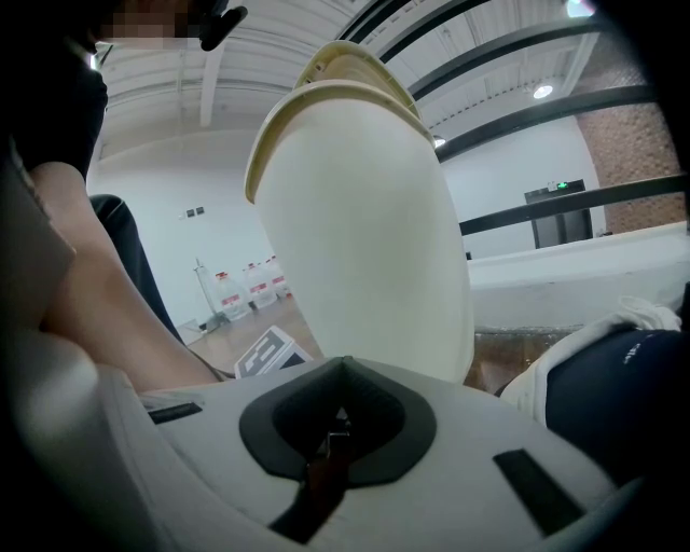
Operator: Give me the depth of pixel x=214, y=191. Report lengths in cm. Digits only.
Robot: 184.8
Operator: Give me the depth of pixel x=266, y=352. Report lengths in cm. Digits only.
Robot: 13.6
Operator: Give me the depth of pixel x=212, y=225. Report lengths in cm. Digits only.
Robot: 182.6
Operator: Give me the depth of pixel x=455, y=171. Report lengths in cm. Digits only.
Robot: 369.1
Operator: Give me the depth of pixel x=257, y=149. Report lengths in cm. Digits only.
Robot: 14.1
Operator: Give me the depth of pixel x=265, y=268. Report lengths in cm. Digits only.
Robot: 208.4
